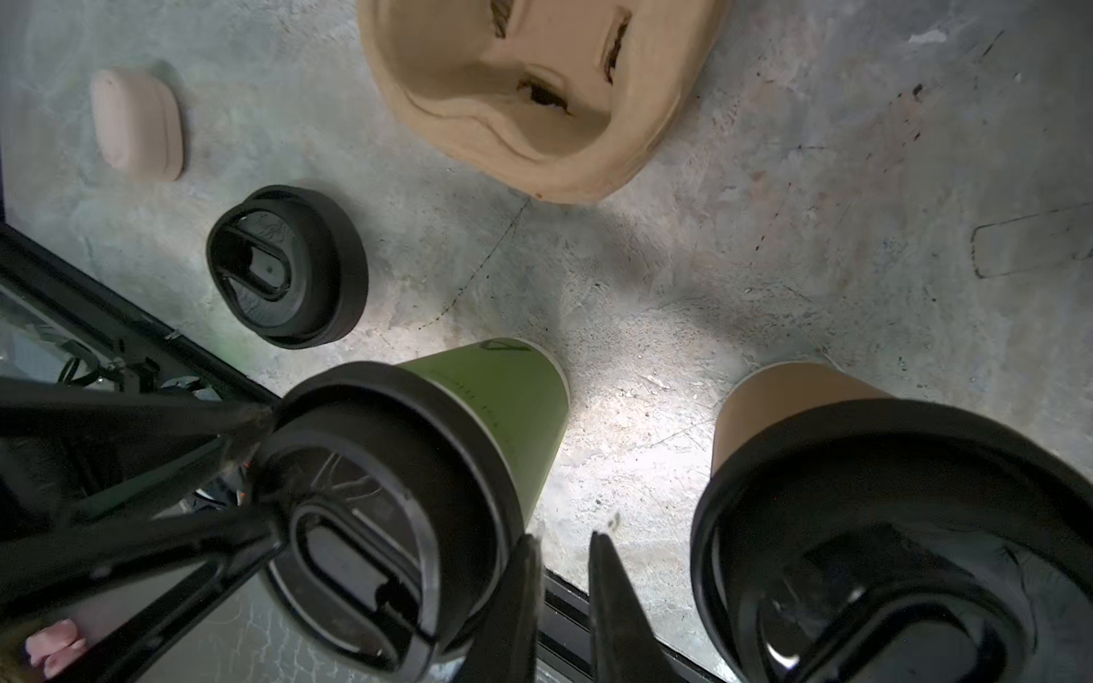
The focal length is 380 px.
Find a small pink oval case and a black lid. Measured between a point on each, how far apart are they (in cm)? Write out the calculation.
Small pink oval case: pixel (134, 105), depth ≈ 22.5 cm
Black lid: pixel (282, 247), depth ≈ 21.0 cm
Difference in the image plane ≈ 12.7 cm
Depth difference = 22.5 - 21.0 = 1.5 cm
Distance = √(difference in the image plane² + depth difference²) = √(12.7² + 1.5²) = 12.8 cm
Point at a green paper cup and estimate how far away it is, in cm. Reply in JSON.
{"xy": [502, 378], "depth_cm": 14.4}
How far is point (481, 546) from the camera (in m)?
0.100
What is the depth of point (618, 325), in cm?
19.2
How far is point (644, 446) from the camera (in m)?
0.200
